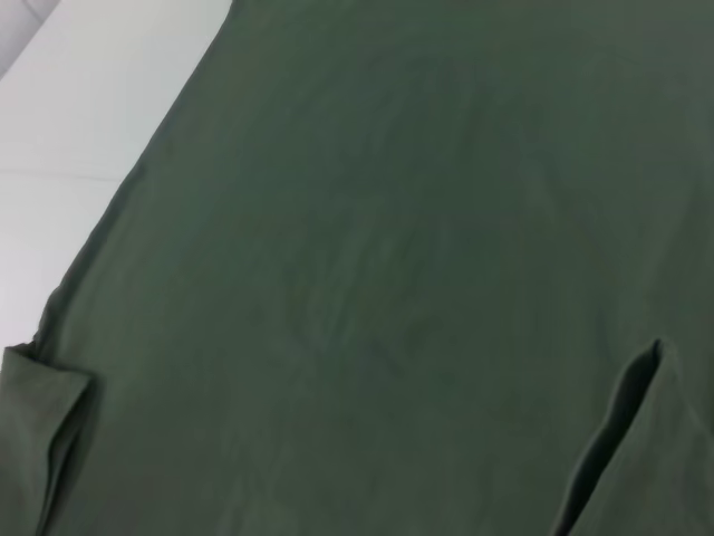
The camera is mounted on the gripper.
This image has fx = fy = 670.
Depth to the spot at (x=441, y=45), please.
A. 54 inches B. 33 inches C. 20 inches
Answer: C.
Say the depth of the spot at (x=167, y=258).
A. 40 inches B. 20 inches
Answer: B.
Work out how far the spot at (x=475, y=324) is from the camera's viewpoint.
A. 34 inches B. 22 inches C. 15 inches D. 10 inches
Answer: C.
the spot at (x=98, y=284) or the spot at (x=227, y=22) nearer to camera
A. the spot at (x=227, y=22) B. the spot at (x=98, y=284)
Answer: B.
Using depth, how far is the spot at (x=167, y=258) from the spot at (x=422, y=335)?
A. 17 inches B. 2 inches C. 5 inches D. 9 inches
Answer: D.
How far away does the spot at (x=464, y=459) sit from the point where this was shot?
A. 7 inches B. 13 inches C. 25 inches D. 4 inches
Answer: B.
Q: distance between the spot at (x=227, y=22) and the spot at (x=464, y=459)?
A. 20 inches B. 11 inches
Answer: A.
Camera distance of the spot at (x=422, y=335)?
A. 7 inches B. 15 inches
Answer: B.
